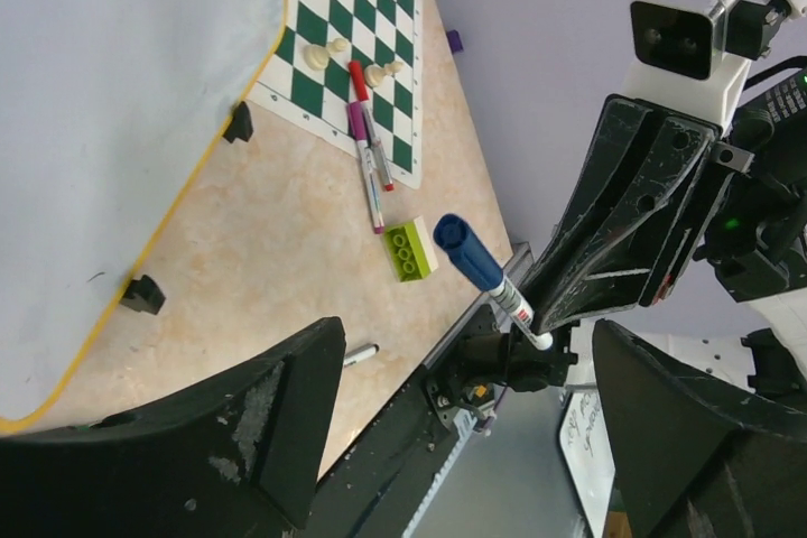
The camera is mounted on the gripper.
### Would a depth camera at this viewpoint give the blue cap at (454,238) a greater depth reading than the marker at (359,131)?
No

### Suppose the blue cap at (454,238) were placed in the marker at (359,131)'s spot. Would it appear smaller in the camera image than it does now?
Yes

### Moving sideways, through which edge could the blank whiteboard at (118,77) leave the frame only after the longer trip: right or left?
Right

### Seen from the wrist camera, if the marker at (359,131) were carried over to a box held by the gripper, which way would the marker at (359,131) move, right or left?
Right

